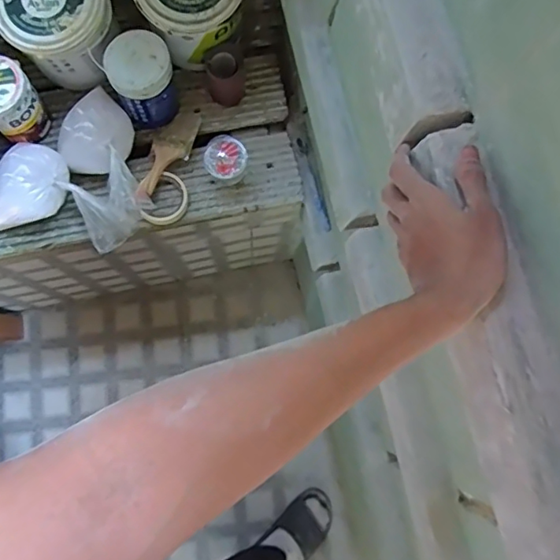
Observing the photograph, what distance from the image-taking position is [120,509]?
27.2cm

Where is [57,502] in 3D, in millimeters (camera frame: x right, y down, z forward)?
(-102, 101, 253)

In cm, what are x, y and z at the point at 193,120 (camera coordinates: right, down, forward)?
(-16.6, -30.4, 101.5)

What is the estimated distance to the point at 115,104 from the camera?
945 mm

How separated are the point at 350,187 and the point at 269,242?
0.58m

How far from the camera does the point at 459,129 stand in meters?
0.45

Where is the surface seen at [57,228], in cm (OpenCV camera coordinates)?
(-41.2, -9.6, 97.7)

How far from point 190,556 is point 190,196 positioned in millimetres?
909

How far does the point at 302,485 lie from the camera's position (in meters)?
1.46

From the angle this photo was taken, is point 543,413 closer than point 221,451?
No

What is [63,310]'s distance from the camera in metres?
1.49

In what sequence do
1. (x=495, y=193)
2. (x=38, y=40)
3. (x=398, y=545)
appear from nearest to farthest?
(x=495, y=193) < (x=38, y=40) < (x=398, y=545)

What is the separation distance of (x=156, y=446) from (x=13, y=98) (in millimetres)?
785

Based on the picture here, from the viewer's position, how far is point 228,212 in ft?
3.33

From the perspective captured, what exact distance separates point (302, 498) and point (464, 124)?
120.4cm

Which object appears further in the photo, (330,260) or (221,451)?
(330,260)

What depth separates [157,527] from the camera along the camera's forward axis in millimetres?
284

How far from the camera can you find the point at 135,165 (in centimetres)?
101.3

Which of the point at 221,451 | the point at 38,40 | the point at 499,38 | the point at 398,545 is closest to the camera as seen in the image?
the point at 221,451

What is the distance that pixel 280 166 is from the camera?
102.6cm

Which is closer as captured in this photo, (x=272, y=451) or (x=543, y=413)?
(x=272, y=451)

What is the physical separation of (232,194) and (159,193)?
136 millimetres

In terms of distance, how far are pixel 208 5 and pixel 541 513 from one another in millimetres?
798
